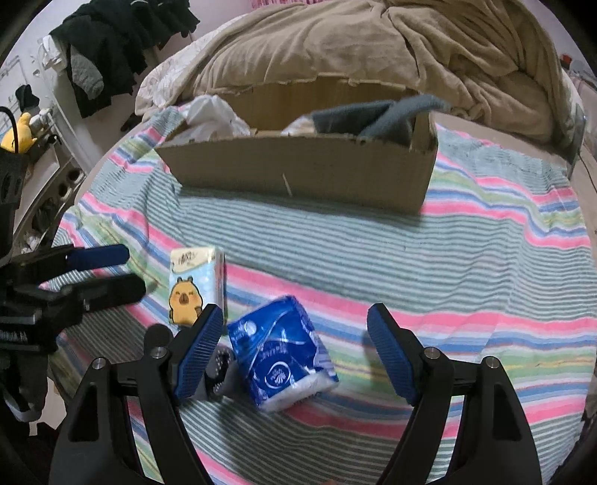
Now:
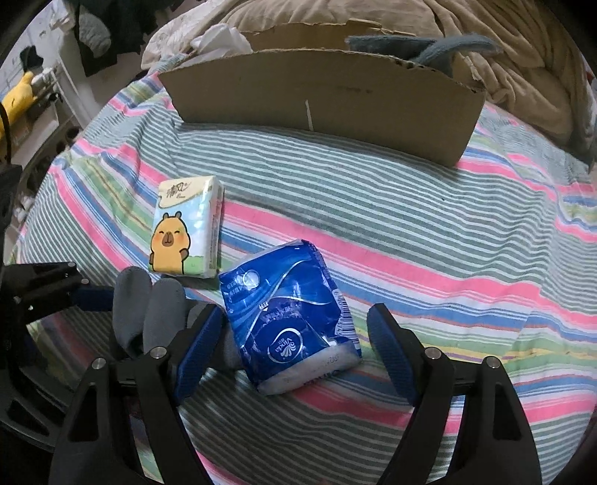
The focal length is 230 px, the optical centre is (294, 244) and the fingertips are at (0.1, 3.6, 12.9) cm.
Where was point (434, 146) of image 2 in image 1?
[395, 200]
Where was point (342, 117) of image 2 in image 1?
[314, 185]
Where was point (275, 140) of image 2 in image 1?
[261, 209]
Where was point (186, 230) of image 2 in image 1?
[198, 292]
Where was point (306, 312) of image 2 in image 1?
[291, 350]
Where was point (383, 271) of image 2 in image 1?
[354, 314]
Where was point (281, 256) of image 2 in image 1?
[272, 309]
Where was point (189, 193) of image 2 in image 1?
[197, 262]
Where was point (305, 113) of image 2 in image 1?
[283, 184]
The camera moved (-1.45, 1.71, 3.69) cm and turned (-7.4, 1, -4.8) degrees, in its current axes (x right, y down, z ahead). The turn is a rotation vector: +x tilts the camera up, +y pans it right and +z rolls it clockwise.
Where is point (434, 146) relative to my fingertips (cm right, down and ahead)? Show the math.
In image 1: (395, 200)
Lens distortion: too large to triangulate
Depth ~ 12.1 cm
Right of the camera ~ 9.2 cm
Down from the camera ~ -6.5 cm
From the fingertips = (right, down, depth) - fingertips = (9.2, -6.5, 12.1) - (0.1, 3.6, 12.9) = (9.1, -10.1, -0.8) cm
Is that point where the fingertips would close? no
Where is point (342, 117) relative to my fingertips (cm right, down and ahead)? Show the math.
In image 1: (314, 185)
Lens distortion: too large to triangulate
Depth ~ 13.6 cm
Right of the camera ~ 3.2 cm
Down from the camera ~ -8.6 cm
From the fingertips = (right, down, depth) - fingertips = (3.2, -8.6, 13.6) - (0.1, 3.6, 12.9) = (3.1, -12.2, 0.7) cm
Is that point where the fingertips would close? no
